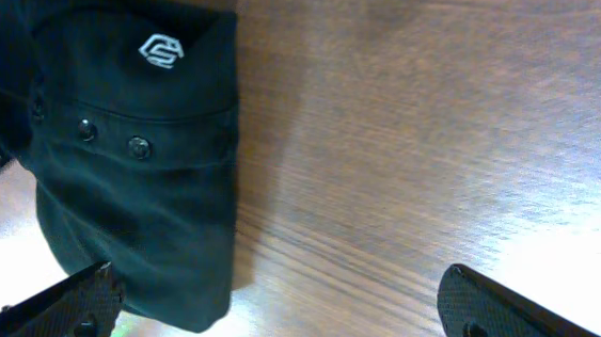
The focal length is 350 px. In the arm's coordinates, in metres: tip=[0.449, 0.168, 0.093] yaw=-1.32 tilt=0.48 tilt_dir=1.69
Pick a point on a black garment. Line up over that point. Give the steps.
Black garment: pixel (92, 81)
Spot straight below the gripper: (369, 160)
Error right in the image ≈ -0.132 m
Error up in the image ≈ 0.037 m
Image right, in the arm's axes = (cos(yaw), sin(yaw)) = (cos(-1.32), sin(-1.32)) = (0.248, -0.969)
Image up, in the arm's axes = (-sin(yaw), cos(yaw)) = (0.969, 0.248)
Move = error right × image right + error up × image up = -0.132 × (0.248, -0.969) + 0.037 × (0.969, 0.248) = (0.003, 0.137) m
Target = tip + move = (0.449, 0.168) + (0.003, 0.137) = (0.452, 0.305) m
Distance to move = √(0.003² + 0.137²) = 0.137 m
Lined up before the move (within 0.02 m)? 0.137 ≥ 0.02, so no
